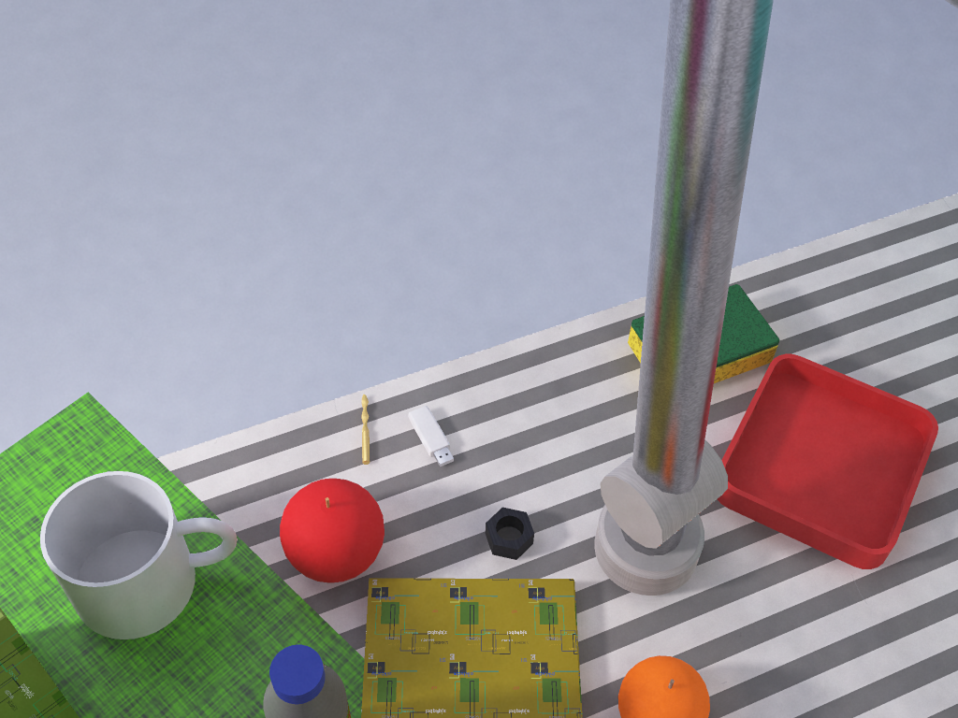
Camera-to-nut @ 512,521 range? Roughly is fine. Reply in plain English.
Approximately 88 centimetres.
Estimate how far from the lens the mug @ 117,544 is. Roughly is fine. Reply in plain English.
Estimated at 87 centimetres.
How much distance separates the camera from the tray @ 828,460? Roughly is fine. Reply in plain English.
About 93 centimetres from the camera.
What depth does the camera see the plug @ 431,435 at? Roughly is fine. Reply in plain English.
Maybe 93 centimetres.
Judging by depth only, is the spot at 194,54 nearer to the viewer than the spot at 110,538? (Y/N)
N
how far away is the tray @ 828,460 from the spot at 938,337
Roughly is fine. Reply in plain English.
Best guess: 17 centimetres.
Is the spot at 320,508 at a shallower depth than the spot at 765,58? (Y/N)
Y
